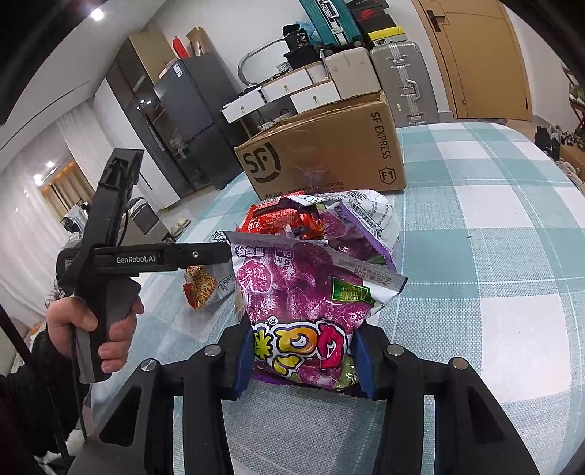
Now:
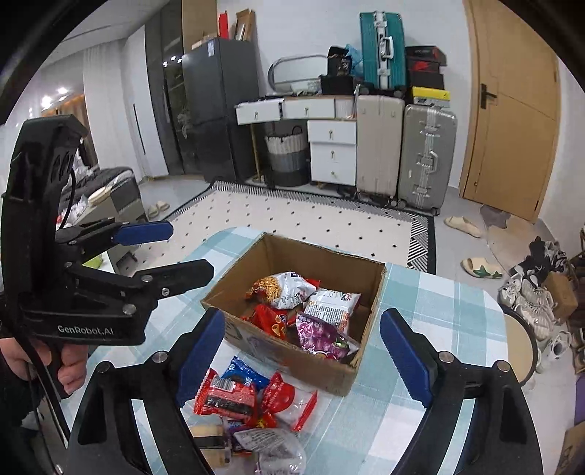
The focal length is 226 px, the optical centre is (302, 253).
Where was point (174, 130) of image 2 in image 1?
[172, 155]
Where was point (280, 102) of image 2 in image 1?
[259, 90]
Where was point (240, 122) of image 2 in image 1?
[230, 121]
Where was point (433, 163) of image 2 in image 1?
[415, 90]
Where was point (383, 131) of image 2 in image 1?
[360, 79]
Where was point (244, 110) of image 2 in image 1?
[230, 109]
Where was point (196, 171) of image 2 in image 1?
[205, 184]
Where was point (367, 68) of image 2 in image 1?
[322, 33]
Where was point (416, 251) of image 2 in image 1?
hidden
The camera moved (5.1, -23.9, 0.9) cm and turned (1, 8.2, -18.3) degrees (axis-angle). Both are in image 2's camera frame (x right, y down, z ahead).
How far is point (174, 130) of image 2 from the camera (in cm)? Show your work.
In image 1: (172, 155)
Lens distortion: too large to triangulate
Depth ≈ 229.7 cm
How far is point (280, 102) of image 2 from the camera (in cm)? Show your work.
In image 1: (259, 90)
Lens distortion: too large to triangulate
Depth ≈ 152.7 cm
